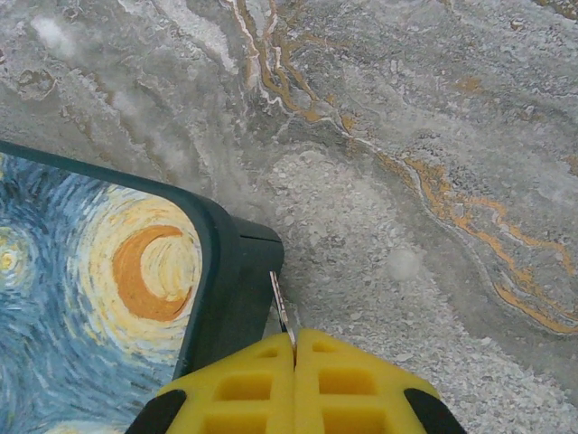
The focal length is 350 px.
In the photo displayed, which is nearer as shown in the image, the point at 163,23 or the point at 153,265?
the point at 153,265

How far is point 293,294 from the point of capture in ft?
0.466

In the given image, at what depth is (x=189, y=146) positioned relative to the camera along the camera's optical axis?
0.515ft

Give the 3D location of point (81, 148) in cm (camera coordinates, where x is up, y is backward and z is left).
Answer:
(3.3, -16.8, 10.0)

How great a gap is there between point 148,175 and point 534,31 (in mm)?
168

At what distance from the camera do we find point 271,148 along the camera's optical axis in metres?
0.150

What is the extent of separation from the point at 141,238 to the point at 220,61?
108 millimetres

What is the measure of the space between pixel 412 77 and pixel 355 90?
2.3cm

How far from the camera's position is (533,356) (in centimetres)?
12.4

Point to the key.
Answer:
[281, 303]

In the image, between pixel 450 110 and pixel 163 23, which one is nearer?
pixel 450 110

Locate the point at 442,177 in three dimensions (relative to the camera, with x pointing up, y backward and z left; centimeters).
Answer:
(1.5, -13.5, -5.9)

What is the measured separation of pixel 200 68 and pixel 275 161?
0.057 m

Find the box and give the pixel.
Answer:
(91, 262)

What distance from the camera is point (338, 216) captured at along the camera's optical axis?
0.142m

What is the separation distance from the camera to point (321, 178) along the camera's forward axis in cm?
14.4

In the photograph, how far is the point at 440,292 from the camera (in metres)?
0.132

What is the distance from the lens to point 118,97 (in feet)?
0.547

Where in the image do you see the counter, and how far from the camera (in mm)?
(433,136), 138 mm

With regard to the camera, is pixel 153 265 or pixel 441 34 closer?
pixel 153 265
